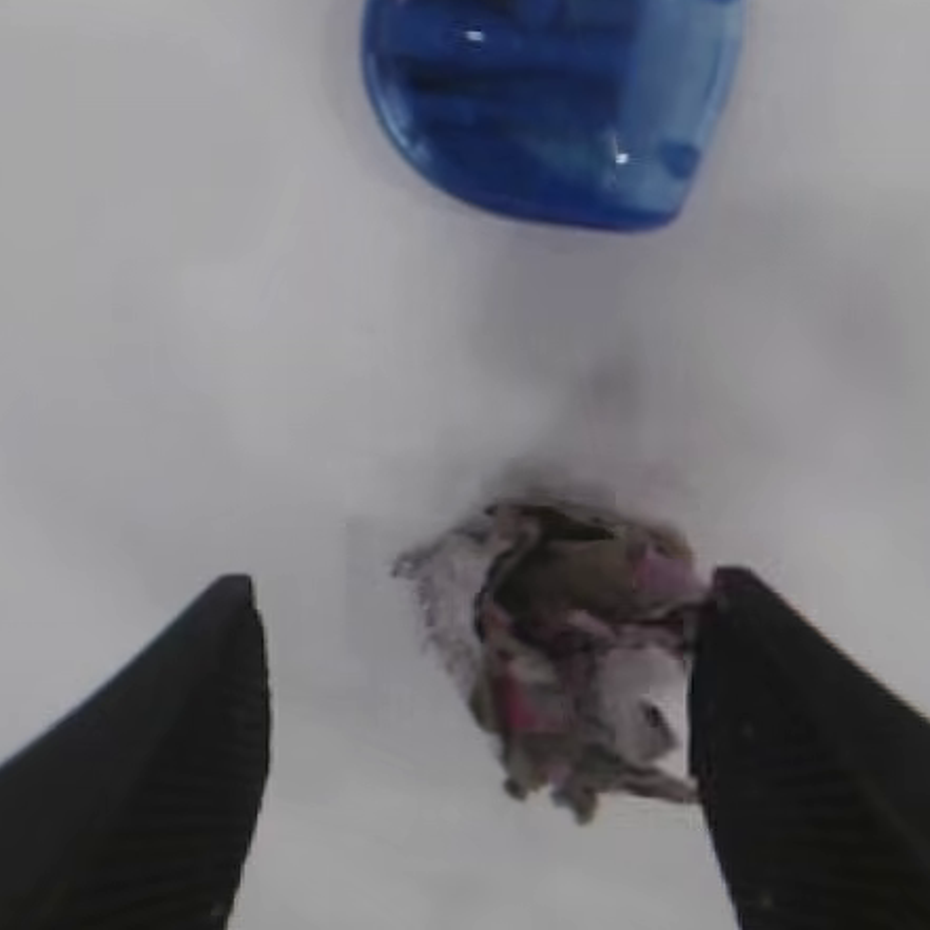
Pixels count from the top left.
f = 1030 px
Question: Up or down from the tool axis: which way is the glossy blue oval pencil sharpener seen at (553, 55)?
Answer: up

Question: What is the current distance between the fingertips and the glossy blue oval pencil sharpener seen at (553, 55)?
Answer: 62 mm

